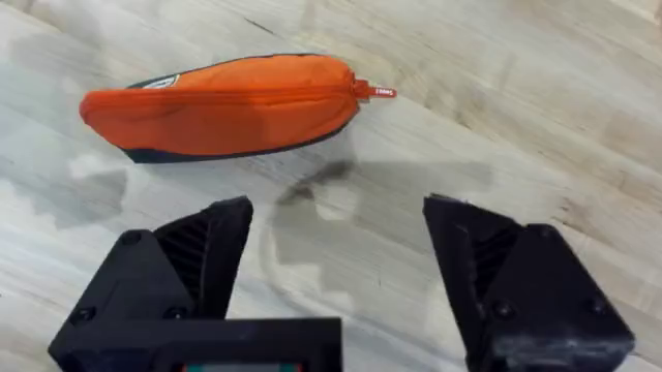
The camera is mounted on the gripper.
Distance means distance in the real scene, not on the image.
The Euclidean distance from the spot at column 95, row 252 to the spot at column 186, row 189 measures 11.1 cm.
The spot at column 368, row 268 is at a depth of 38.7 cm.
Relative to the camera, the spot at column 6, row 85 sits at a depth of 37.3 cm.
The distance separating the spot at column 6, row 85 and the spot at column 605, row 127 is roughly 60.6 cm.
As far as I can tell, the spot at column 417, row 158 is 38.6 cm from the camera.
